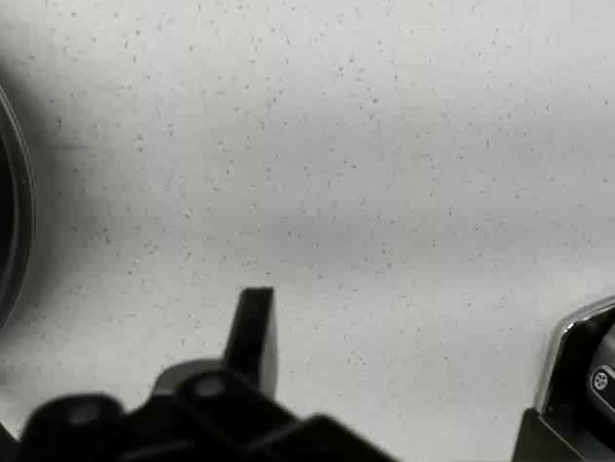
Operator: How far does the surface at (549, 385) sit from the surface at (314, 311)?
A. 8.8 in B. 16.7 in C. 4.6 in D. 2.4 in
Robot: A.
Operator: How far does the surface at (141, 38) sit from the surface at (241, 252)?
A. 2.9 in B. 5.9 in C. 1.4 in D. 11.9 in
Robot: B.
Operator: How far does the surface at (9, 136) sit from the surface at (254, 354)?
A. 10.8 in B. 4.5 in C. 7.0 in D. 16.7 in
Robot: A.
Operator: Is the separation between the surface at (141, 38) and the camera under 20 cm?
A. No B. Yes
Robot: A.
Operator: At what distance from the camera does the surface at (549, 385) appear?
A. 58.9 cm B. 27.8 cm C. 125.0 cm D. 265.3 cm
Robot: A.
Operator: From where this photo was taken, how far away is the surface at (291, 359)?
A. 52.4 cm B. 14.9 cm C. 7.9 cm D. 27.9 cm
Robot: A.
